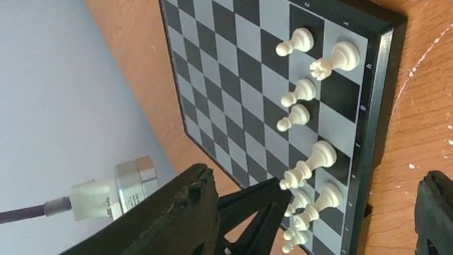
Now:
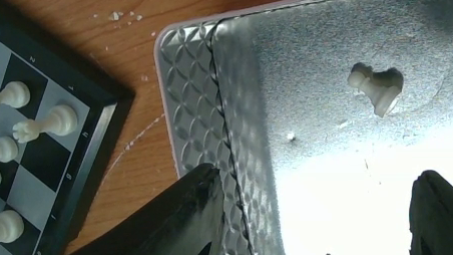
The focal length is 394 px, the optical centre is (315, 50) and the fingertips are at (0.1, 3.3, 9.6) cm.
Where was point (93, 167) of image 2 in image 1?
[383, 96]
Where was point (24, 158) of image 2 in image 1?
[322, 95]
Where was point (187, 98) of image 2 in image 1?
out of view
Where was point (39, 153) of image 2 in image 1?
[333, 89]
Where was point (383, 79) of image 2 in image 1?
out of view
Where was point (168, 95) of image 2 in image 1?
out of view
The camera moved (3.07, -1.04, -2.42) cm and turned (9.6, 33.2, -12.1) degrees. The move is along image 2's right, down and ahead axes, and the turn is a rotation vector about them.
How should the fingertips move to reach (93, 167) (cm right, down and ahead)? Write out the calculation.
Same point in image 1: (383, 96)
Lens distortion: small, but the parallax is too slight for a reliable depth
Estimated depth ≈ 23.0 cm
Right of the camera ≈ -13.1 cm
Down from the camera ≈ 6.9 cm
From the fingertips = (right, down, depth) - fingertips = (-13.1, 6.9, 23.0) - (0.1, 3.3, 9.6) = (-13.2, 3.6, 13.4) cm
Would closing now pinch that exact spot? no
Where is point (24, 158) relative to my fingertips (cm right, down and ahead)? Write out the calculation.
Same point in image 1: (322, 95)
Lens distortion: too large to triangulate
Estimated depth ≈ 24.1 cm
Right of the camera ≈ -18.1 cm
Down from the camera ≈ 6.7 cm
From the fingertips = (right, down, depth) - fingertips = (-18.1, 6.7, 24.1) - (0.1, 3.3, 9.6) = (-18.2, 3.4, 14.5) cm
Would closing now pinch that exact spot? no
